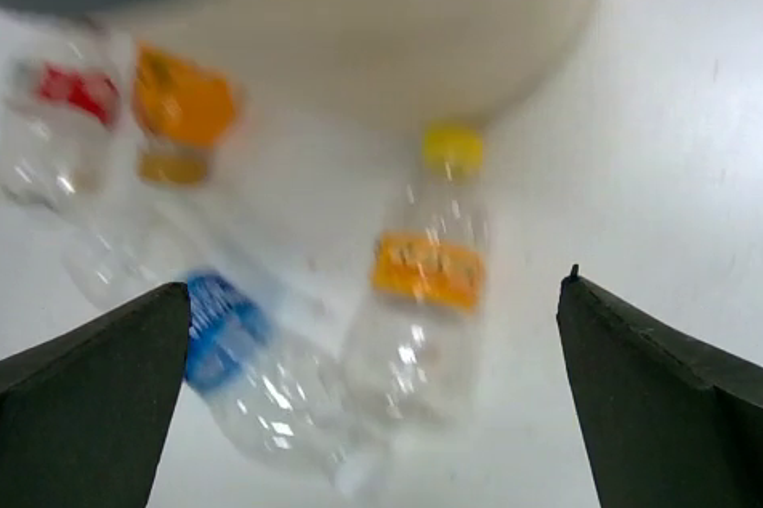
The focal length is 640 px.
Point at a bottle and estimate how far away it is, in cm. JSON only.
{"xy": [412, 342], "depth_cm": 35.5}
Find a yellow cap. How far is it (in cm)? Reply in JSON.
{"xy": [451, 143], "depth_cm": 33.2}
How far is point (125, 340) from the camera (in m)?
0.114
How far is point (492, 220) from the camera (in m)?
0.346
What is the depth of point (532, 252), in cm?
33.6
